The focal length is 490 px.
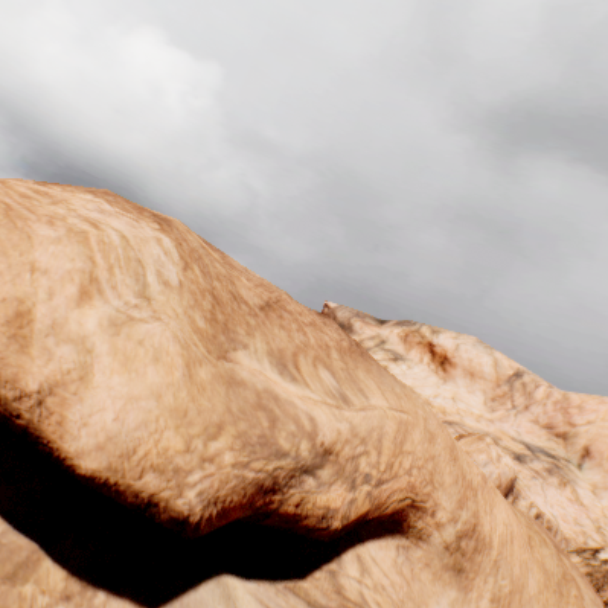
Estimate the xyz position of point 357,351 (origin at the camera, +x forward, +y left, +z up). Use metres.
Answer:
(8.50, -0.96, -0.77)

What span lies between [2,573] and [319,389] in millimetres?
3533

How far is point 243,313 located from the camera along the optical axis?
6881 millimetres

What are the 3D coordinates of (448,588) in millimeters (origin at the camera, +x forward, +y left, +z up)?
(7740, -2218, -4180)

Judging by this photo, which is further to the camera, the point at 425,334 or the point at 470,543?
the point at 425,334

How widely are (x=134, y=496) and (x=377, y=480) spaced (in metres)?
3.17

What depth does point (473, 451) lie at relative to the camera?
1327cm

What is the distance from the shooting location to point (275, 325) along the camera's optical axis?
24.1 feet

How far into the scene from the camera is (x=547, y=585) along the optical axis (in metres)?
8.99

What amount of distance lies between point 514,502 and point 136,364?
530 inches

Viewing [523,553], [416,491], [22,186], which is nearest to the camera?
[22,186]

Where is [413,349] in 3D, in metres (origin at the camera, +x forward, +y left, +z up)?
(32.59, -7.47, -2.92)

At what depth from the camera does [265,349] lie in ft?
22.4

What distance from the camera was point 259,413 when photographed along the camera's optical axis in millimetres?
5610

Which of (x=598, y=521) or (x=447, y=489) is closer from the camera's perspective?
(x=447, y=489)

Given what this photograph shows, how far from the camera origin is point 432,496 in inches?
301

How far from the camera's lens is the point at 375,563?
23.6 ft

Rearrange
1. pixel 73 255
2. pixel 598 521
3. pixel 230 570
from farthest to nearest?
pixel 598 521, pixel 230 570, pixel 73 255

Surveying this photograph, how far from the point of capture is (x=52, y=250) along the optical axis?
16.9ft

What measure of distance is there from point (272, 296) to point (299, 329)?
679 millimetres

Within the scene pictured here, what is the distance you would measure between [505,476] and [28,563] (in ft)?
37.6

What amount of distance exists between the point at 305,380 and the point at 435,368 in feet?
86.3

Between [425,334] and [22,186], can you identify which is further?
[425,334]
